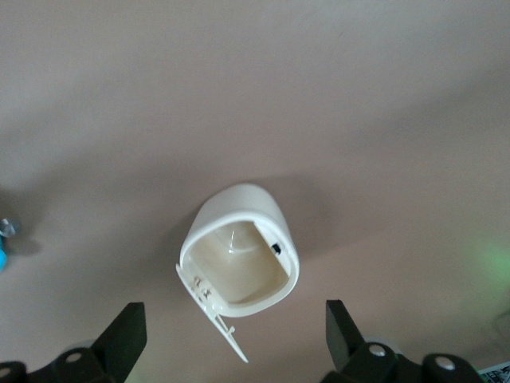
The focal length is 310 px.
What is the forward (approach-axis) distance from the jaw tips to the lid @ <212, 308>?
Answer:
Approx. 20.1 cm.
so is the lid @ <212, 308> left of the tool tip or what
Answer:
yes
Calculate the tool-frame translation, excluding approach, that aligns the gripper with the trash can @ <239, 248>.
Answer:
Move the gripper 2.0 cm left and 6.6 cm down.
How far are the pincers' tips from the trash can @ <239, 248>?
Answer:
Something like 29.5 cm.
